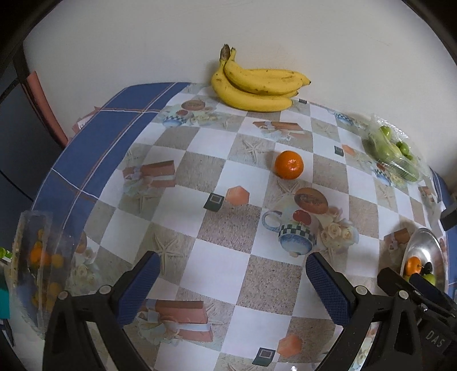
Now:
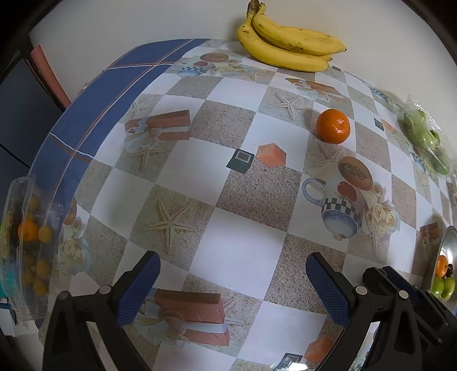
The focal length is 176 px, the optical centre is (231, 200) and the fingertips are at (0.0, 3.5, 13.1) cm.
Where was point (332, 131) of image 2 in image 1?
[287, 170]
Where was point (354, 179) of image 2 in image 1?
[309, 206]
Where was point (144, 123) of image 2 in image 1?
[138, 170]
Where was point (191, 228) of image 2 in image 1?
[179, 254]
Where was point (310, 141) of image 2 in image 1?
[270, 179]
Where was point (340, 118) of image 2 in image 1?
[293, 158]
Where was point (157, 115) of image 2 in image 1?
[148, 164]
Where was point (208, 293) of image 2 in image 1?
[194, 301]
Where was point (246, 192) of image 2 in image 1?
[218, 226]
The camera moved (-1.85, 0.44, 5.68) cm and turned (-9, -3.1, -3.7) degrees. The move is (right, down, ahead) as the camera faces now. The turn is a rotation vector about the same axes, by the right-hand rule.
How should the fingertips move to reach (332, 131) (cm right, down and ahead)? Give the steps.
Same point in image 1: (287, 170)
Lens distortion: too large to triangulate
Depth: about 15.2 cm
Right of the camera: about 10.6 cm
Down from the camera: about -7.3 cm
Offset = (right, down, depth) - fingertips = (10.6, -7.3, 15.2) - (0.0, 3.5, 13.1) = (10.6, -10.8, 2.1) cm
Between the fingers? no
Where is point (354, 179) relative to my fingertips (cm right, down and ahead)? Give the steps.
Same point in image 1: (309, 206)
Lens distortion: too large to triangulate
Depth: about 16.1 cm
Right of the camera: about 13.8 cm
Down from the camera: about -2.4 cm
Offset = (right, down, depth) - fingertips = (13.8, -2.4, 16.1) - (0.0, 3.5, 13.1) = (13.8, -5.9, 3.0) cm
Between the fingers? no
